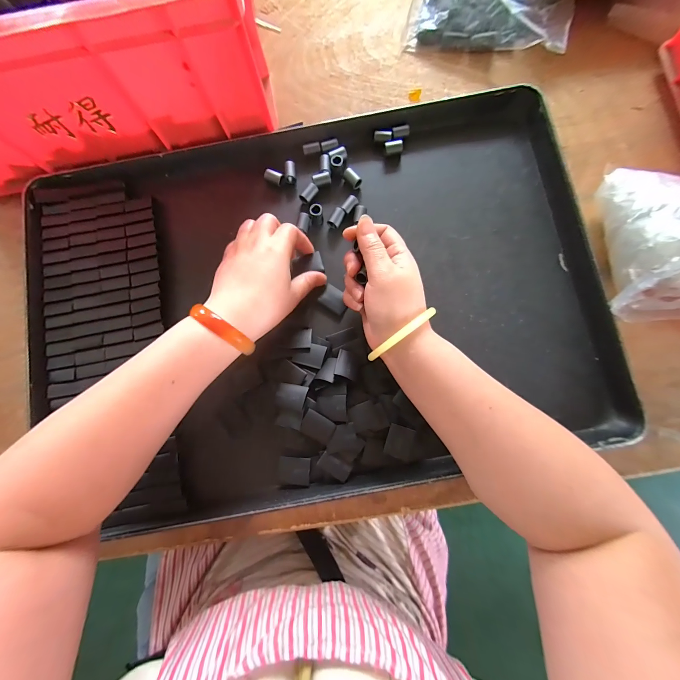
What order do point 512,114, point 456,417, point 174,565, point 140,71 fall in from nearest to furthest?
1. point 456,417
2. point 140,71
3. point 512,114
4. point 174,565

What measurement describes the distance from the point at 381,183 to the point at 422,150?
0.06m

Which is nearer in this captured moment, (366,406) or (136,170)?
(366,406)

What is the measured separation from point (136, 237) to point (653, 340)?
0.57 m

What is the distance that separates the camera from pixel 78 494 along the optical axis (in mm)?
202

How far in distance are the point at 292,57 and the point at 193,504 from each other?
1.775 ft

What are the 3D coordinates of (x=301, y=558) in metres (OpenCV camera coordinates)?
(-0.046, 0.260, 0.352)

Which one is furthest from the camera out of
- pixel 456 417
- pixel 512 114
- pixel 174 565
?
pixel 174 565

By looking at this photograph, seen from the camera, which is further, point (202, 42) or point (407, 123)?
point (407, 123)

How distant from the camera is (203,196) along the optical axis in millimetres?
352

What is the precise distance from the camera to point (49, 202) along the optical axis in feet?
1.10

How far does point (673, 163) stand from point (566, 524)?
0.41 m

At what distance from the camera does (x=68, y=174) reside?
34.1cm

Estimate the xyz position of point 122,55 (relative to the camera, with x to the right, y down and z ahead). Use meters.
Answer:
(-0.184, -0.240, 0.250)

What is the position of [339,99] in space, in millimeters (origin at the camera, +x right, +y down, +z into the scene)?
(-1, -299, 367)

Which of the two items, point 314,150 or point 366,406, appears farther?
point 314,150

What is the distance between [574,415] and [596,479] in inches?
4.22

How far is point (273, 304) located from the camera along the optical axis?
0.27 m

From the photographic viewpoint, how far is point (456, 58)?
0.37 metres

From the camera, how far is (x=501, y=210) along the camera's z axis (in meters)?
0.33

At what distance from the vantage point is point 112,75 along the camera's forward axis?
26.3 cm

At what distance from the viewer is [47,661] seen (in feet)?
0.56

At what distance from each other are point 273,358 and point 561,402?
303mm
